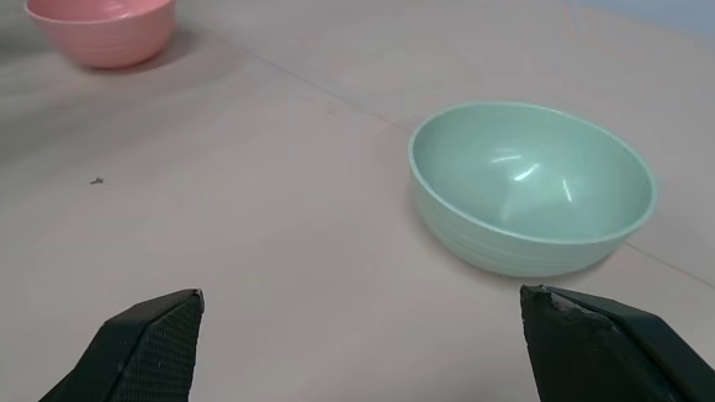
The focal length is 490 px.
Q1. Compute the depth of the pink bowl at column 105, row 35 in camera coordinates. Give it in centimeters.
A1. 38.5 cm, roughly.

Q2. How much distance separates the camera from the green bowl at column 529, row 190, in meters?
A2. Approximately 0.291 m.

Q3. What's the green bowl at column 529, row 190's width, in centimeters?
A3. Somewhere near 11.7 cm.

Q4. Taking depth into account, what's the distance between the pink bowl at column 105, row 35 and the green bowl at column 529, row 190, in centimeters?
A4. Around 34.0 cm, point to point.

